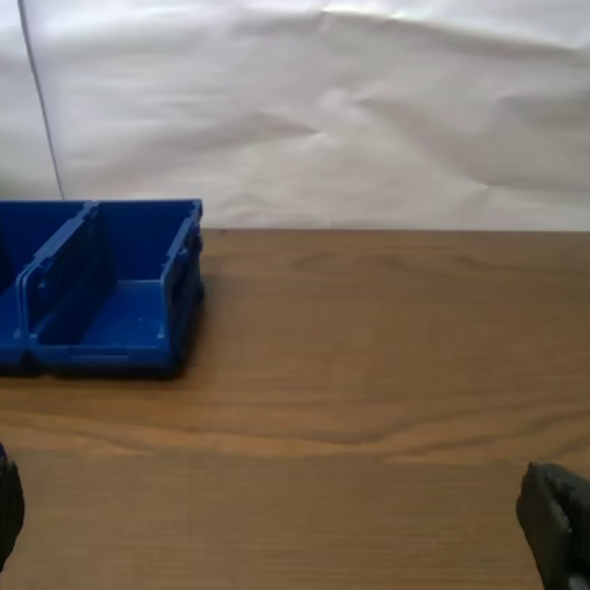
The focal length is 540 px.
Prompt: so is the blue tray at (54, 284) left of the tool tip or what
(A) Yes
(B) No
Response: (A)

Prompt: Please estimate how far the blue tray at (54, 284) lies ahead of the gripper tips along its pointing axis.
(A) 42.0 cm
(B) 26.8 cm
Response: (B)

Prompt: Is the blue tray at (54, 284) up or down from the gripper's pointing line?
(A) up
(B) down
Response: (B)

